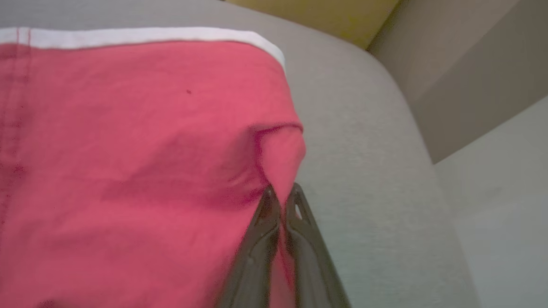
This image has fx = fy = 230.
What's the depth to the point at (x=328, y=122) (millimeters)? Return JSON.
Answer: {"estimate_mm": 251}
How far off is the point at (x=361, y=44) from whoever took this picture (millimeters)? Return JSON.
Answer: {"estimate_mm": 488}
How much distance separates the camera from the point at (x=315, y=142) (millimeters)? Return JSON.
Answer: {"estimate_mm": 229}
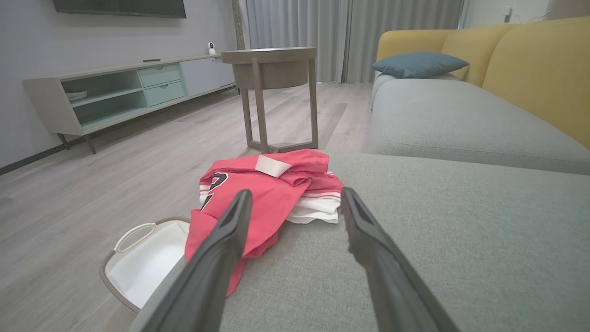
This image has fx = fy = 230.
What's the depth to the point at (x=148, y=45) (millimeters)? Return JSON.
Answer: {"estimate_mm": 2089}
How far off is the point at (x=196, y=41) from whoever took this picture (millimeters)? Return JSON.
Answer: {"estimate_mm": 2629}
How much distance separates the camera from the point at (x=467, y=84) (millimeters)? Return JSON.
Answer: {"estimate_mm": 1240}
